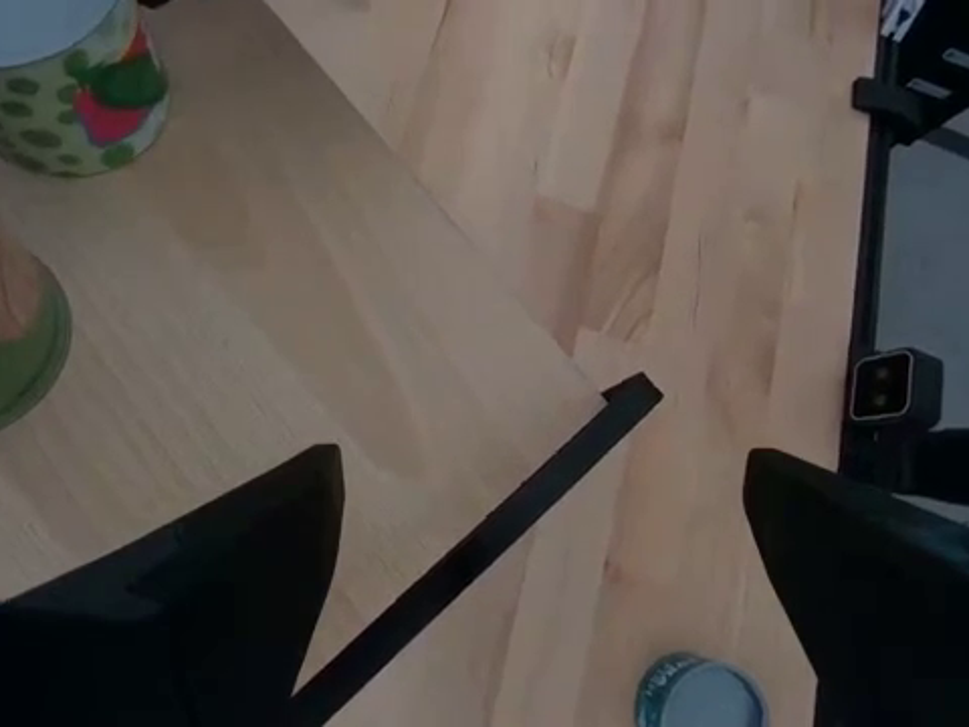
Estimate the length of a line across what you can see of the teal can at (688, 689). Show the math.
Physical span ≈ 6.5 cm
Edge pixels: (638, 689), (758, 689)
Span in the image = 758 - 638 = 120 px
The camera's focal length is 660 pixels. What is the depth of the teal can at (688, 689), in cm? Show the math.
Distance from the camera = focal length · physical span / span in the image = 660 · 6.5 / 120 = 35.8 cm
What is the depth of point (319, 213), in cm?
23.3
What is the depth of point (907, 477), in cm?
41.3
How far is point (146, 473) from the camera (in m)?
0.201
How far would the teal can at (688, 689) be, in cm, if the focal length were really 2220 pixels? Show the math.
Distance from the camera = focal length · physical span / span in the image = 2220 · 6.5 / 120 = 120.2 cm
